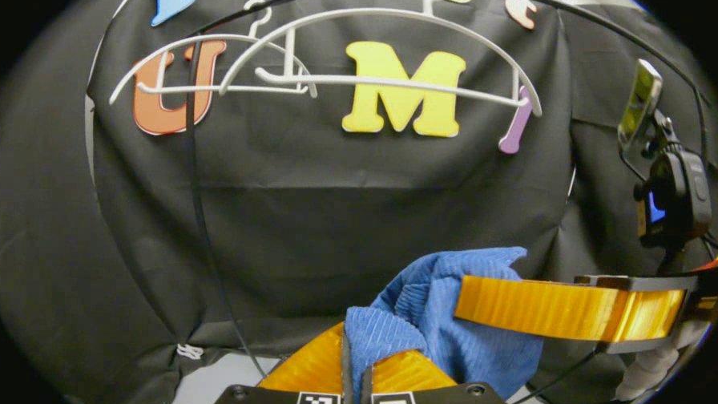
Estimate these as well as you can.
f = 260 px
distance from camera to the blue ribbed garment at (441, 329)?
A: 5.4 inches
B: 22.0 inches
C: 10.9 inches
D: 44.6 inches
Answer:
A
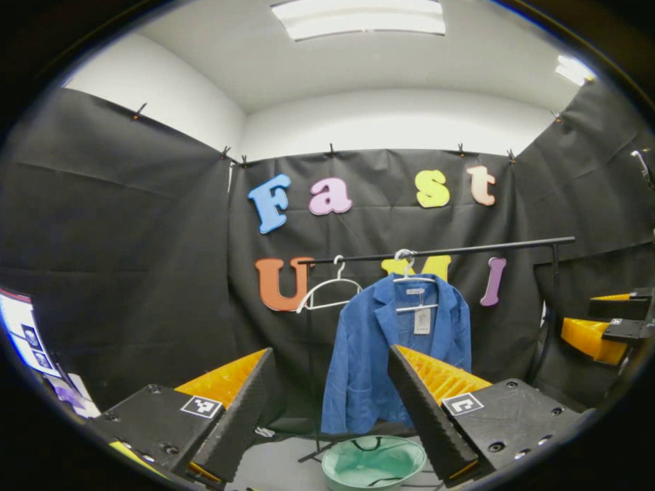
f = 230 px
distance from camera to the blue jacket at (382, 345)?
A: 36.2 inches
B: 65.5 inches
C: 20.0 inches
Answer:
C
